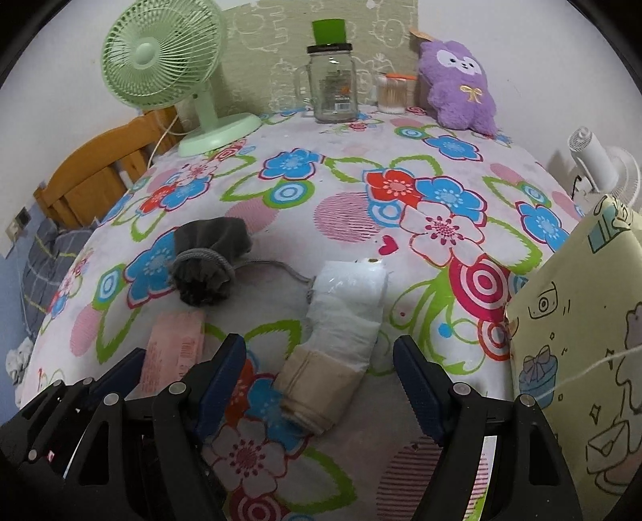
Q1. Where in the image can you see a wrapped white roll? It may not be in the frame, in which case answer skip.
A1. (344, 313)

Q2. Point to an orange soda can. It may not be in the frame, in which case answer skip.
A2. skip

